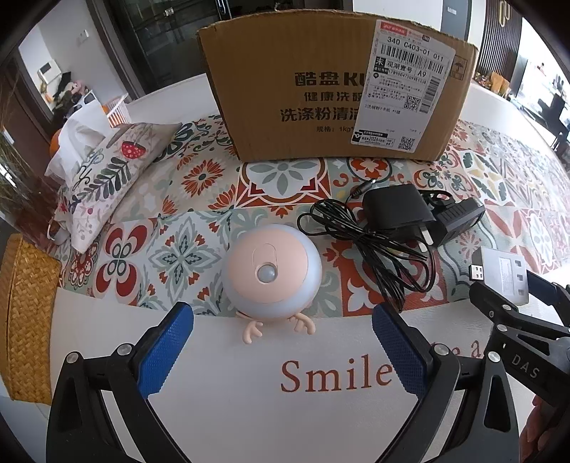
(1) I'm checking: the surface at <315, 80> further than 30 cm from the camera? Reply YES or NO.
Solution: NO
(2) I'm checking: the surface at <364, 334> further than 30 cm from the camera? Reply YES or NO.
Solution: NO
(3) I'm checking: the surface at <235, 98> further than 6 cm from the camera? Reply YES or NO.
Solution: YES
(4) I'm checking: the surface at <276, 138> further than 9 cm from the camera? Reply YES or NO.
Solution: YES
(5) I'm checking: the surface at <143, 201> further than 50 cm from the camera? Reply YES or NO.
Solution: NO
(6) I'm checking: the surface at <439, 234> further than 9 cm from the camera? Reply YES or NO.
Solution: YES
